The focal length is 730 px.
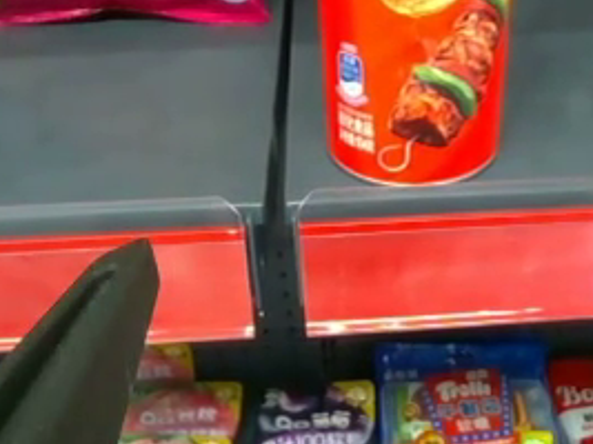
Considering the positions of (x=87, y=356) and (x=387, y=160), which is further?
(x=387, y=160)

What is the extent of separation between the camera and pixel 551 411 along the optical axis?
24.18 inches

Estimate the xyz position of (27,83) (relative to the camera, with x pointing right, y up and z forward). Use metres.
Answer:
(-0.122, 0.063, 0.360)

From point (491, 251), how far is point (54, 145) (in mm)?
181

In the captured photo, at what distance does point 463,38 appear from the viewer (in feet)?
0.744

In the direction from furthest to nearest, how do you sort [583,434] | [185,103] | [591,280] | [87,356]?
[583,434] → [185,103] → [591,280] → [87,356]

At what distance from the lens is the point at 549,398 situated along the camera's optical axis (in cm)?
63.0

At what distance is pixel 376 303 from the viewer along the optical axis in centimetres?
25.2

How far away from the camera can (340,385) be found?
67.7 centimetres

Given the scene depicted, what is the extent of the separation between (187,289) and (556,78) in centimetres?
19.0

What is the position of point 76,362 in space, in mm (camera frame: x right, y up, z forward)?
(-29, -19, 99)

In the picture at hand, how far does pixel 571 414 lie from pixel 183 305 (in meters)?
0.477

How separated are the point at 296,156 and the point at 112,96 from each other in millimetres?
105

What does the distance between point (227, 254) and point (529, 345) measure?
1.646 feet

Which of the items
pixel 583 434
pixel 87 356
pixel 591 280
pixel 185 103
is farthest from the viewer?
pixel 583 434

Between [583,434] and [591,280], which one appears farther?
[583,434]

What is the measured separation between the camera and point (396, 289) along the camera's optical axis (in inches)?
9.83

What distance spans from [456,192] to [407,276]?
0.111 feet

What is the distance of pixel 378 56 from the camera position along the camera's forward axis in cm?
23.5

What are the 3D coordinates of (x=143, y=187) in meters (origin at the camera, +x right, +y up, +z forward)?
(-0.055, 0.012, 0.276)

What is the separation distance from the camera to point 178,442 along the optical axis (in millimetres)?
641

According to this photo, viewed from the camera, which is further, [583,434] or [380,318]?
[583,434]

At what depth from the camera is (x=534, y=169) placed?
261mm
